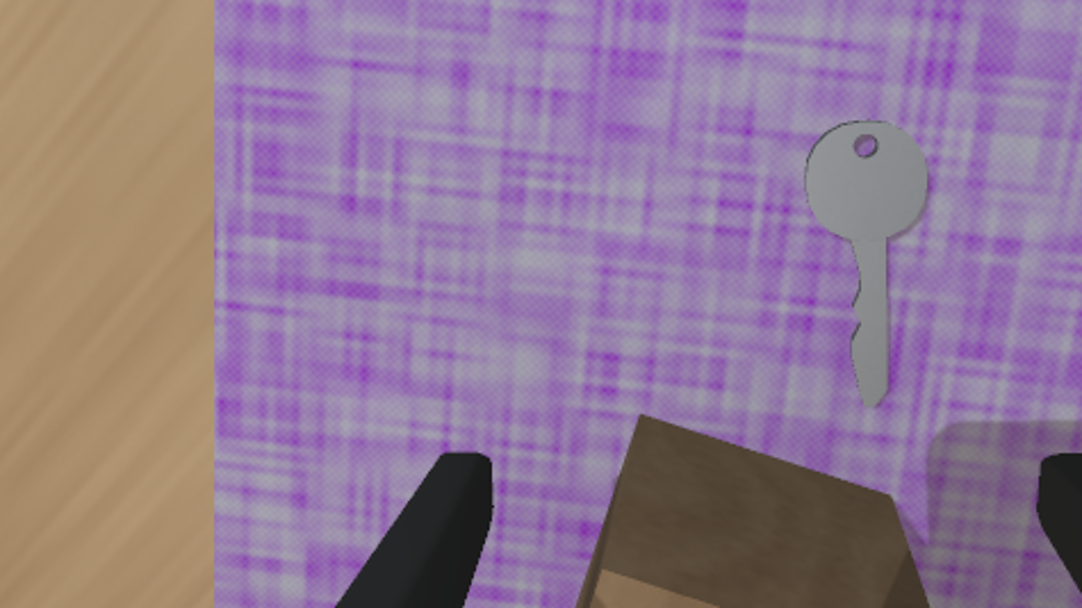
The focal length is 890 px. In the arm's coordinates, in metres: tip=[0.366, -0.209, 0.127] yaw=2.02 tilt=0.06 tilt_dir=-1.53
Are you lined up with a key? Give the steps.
Key: pixel (866, 219)
Where the gripper would land: (755, 364)
Gap right in the picture ~ 0.018 m
Gap up in the picture ~ 0.027 m
Picture right, in the arm's axes = (cos(yaw), sin(yaw)) = (cos(2.02), sin(2.02)) = (-0.434, 0.901)
Picture up, in the arm's axes = (-sin(yaw), cos(yaw)) = (-0.901, -0.434)
Move = gap right * picture right + gap up * picture up = 0.018 * (-0.434, 0.901) + 0.027 * (-0.901, -0.434) = (-0.032, 0.005) m
Goal = tip + move = (0.366, -0.209) + (-0.032, 0.005) = (0.334, -0.204) m
Distance to move = sqrt((-0.032)**2 + 0.005**2) = 0.032 m
Lined up (within 0.02 m)? 0.032 >= 0.02, so no
